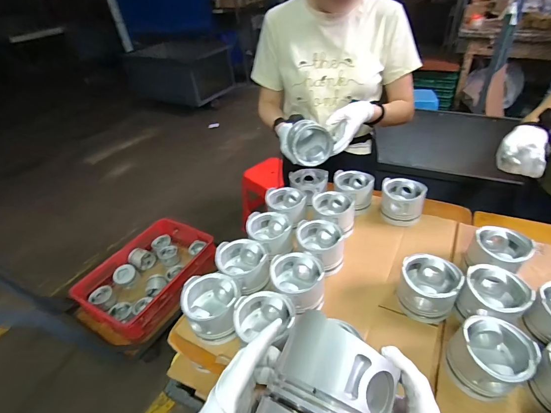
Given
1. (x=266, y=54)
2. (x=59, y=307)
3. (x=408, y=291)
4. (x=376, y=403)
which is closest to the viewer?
(x=376, y=403)

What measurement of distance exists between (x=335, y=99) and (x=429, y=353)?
0.689 meters

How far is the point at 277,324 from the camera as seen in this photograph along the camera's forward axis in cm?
30.0

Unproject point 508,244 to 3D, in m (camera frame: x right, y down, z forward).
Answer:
(0.491, 0.081, 0.629)

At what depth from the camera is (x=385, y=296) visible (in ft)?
2.054

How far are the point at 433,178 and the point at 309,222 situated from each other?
971mm

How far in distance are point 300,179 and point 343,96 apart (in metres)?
0.268

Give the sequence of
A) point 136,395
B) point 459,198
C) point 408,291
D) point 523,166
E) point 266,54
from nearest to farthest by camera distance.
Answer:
point 408,291 < point 523,166 < point 266,54 < point 459,198 < point 136,395

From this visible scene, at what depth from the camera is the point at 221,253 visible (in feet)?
2.165

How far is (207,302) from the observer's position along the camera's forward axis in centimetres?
61.9

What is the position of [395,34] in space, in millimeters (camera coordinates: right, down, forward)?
(333, -473, 869)

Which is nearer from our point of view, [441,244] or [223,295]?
[223,295]

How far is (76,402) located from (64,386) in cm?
10.6

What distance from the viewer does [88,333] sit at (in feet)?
5.099

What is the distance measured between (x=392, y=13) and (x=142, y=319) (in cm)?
148.5

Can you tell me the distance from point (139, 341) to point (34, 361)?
576 millimetres

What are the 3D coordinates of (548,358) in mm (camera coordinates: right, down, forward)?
(391, 218, 419)

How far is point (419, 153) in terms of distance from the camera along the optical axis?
1.942m

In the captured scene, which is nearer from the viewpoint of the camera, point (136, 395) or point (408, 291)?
point (408, 291)

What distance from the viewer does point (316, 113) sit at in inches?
37.05

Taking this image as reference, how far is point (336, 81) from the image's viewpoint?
35.36 inches

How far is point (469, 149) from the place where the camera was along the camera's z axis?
170.7 centimetres
